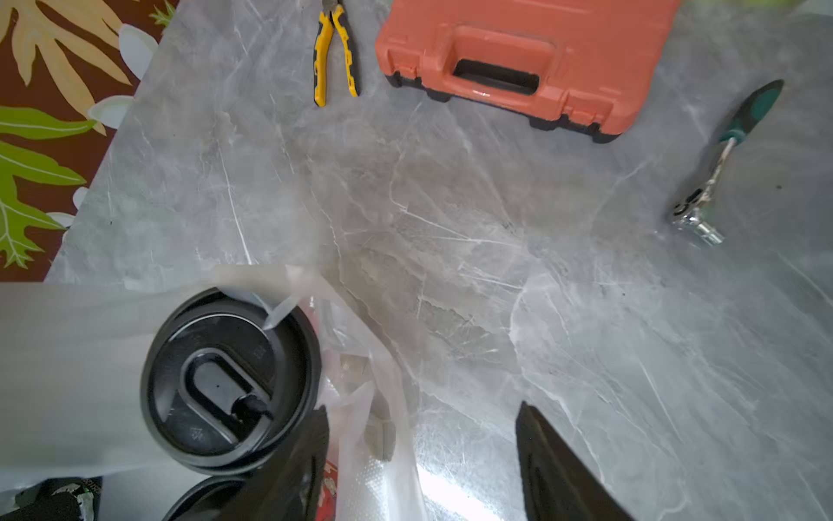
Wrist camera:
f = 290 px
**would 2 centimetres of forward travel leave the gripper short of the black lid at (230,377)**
Yes

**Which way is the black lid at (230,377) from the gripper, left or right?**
Left, no doubt.

